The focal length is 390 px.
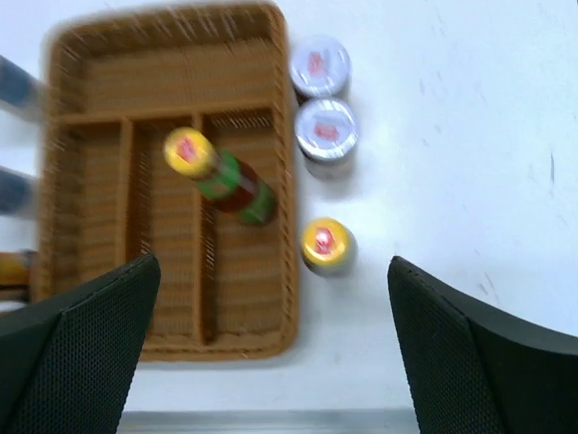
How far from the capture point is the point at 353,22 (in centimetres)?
48.4

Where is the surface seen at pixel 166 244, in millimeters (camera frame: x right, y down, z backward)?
(-148, 33, -471)

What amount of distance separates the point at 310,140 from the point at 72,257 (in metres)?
0.325

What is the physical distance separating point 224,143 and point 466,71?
30.1 centimetres

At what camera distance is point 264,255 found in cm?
45.5

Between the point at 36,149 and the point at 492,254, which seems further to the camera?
the point at 36,149

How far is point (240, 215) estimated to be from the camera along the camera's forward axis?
39.2 centimetres

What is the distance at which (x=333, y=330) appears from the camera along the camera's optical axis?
441mm

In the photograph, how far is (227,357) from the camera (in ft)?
1.283

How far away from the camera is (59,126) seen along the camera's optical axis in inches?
18.04

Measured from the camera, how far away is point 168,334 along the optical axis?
45.5 centimetres

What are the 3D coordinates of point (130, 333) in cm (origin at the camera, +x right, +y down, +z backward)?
(-5.0, 3.7, -12.2)

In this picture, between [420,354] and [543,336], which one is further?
[420,354]

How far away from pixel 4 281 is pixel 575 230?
62.1 centimetres

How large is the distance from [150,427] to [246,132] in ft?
1.209

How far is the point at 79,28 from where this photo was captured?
46.3cm

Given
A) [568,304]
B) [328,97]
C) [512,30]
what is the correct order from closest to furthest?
[328,97] → [568,304] → [512,30]

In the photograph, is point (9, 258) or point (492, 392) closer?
point (492, 392)

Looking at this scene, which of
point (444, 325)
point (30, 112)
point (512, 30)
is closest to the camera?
point (444, 325)

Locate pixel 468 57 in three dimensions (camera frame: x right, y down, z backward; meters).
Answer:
(0.213, -0.190, -0.462)

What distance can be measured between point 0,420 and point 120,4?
0.590 metres

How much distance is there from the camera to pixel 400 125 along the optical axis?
1.513 ft

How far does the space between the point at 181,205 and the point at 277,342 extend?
203 mm
